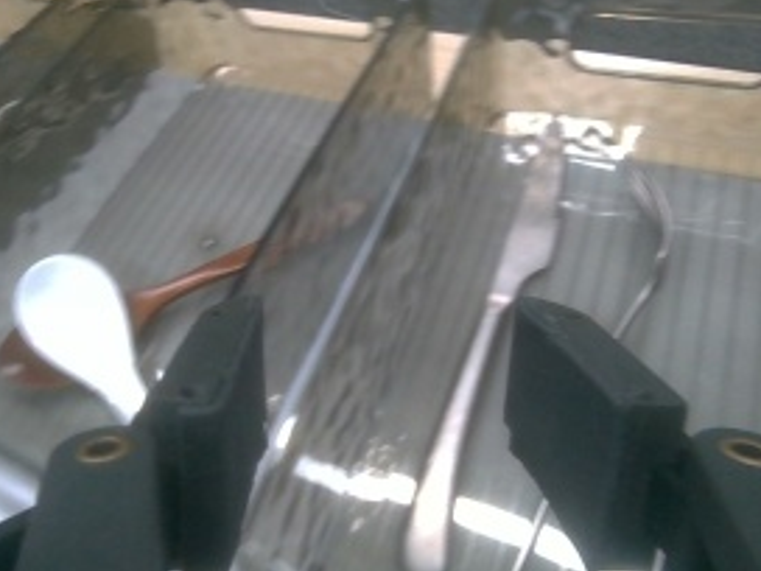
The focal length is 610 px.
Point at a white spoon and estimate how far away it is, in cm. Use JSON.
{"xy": [68, 303], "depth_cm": 26.9}
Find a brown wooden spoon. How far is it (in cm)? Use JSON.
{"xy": [20, 365], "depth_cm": 26.7}
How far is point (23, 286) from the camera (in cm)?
27.1
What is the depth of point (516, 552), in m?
0.209
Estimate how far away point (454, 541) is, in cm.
21.4
